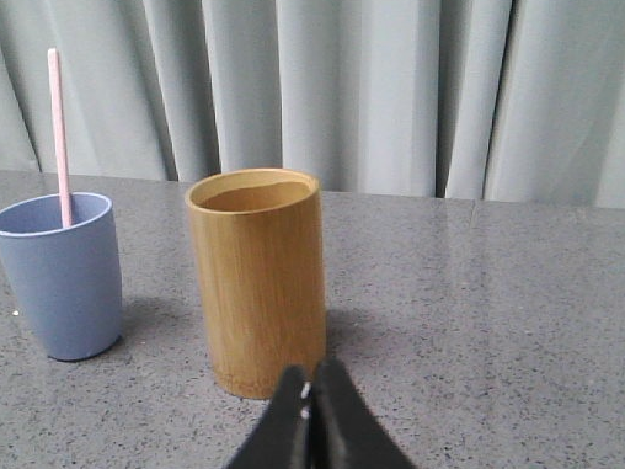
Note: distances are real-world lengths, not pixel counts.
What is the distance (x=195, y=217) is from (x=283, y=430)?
0.266 m

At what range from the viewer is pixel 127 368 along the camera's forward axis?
0.419m

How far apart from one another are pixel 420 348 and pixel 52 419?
245 millimetres

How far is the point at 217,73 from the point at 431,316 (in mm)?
419

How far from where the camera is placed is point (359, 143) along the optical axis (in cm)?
73.0

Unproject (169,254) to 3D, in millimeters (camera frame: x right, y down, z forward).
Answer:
(-140, 19, 593)

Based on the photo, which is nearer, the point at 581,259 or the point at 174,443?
the point at 174,443

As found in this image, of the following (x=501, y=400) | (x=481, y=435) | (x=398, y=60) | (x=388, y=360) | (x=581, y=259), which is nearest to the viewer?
(x=481, y=435)

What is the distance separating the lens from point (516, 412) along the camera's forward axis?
0.362 meters

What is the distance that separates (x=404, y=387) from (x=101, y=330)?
214 millimetres

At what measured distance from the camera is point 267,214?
1.089 ft

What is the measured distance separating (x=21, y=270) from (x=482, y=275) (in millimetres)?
359

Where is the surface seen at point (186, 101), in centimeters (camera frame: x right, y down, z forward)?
(-15.8, -16.7, 76.4)

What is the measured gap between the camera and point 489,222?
0.623 meters

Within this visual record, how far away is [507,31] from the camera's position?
62.5 centimetres

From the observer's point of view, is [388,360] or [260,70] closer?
[388,360]

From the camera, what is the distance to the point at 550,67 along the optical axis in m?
0.612

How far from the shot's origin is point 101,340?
17.03 inches

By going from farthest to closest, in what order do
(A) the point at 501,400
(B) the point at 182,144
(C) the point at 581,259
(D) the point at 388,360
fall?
(B) the point at 182,144
(C) the point at 581,259
(D) the point at 388,360
(A) the point at 501,400

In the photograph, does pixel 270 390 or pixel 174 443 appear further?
pixel 270 390

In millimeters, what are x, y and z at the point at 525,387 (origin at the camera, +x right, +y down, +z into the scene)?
(135, 96, 384)

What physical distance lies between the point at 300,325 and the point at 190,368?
9.8 cm

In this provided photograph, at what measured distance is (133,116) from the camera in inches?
30.65
